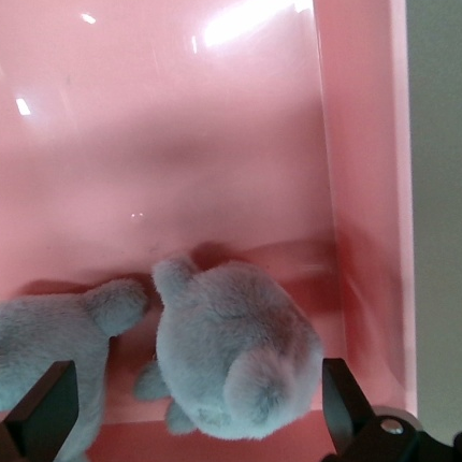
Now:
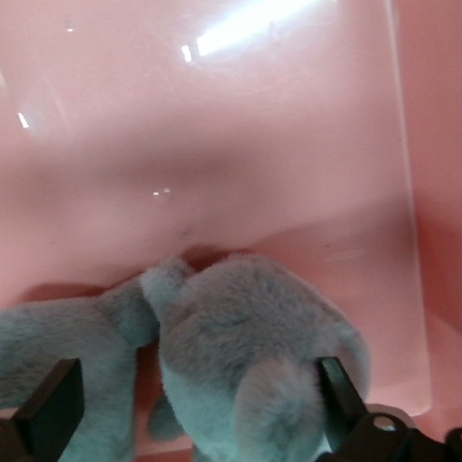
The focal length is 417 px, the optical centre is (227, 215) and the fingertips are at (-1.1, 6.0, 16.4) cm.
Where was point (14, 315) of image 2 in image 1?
[15, 305]
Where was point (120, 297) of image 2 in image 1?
[99, 296]
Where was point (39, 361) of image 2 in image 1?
[31, 343]
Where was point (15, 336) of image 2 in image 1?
[14, 323]
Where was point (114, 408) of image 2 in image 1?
[86, 382]
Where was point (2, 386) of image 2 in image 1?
[3, 359]
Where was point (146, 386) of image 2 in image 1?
[114, 367]
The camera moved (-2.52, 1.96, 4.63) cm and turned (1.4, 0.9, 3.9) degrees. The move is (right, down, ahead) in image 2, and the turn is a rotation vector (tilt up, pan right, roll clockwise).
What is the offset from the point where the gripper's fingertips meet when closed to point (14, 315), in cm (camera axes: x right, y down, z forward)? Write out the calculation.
Same point in image 1: (15, 305)
Lens distortion: small
With the camera's turn undone = (15, 305) rotated by (-1.4, -0.9, -3.9) degrees = (12, 331)
Shift in y = 331 − 315 = 16 px
Pixels from centre = 331 − 215 = 116 px
Depth = (focal length × move down − pixels from centre × move ahead) / shift = (417 × 1.96 − 116 × 4.63) / 16 = (817.32 − 537.08) / 16 = 280.24 / 16 = 17.5 cm
Right of the camera = (x − centre x) × depth / focal length = (14 − 227) × 17.5 / 417 = -8.9 cm
Down from the camera = (y − centre y) × depth / focal length = (315 − 215) × 17.5 / 417 = 4.2 cm
From the fingertips = (right, down, depth) − fingertips = (-8.9, 4.2, 17.5) − (-1.1, 6.0, 16.4) = (-7.8, -1.8, 1.1) cm
Would closing now pinch that exact spot? no
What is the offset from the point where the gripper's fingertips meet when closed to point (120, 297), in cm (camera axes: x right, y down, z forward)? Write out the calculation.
Same point in image 1: (99, 296)
Lens distortion: small
With the camera's turn undone = (99, 296) rotated by (-1.4, -0.9, -3.9) degrees = (97, 316)
Shift in x = 97 − 120 = -23 px
Pixels from centre = 97 − 227 = -130 px
Depth = (focal length × move right − pixels from centre × move ahead) / shift = (417 × (-2.52) − (-130) × 4.63) / (-23) = (-1050.84 − (-601.9)) / (-23) = -448.94 / (-23) = 19.5 cm
Right of the camera = (x − centre x) × depth / focal length = (120 − 227) × 19.5 / 417 = -5.0 cm
Down from the camera = (y − centre y) × depth / focal length = (297 − 215) × 19.5 / 417 = 3.8 cm
From the fingertips = (right, down, depth) − fingertips = (-5.0, 3.8, 19.5) − (-1.1, 6.0, 16.4) = (-3.9, -2.2, 3.1) cm
Would closing now pinch that exact spot? no
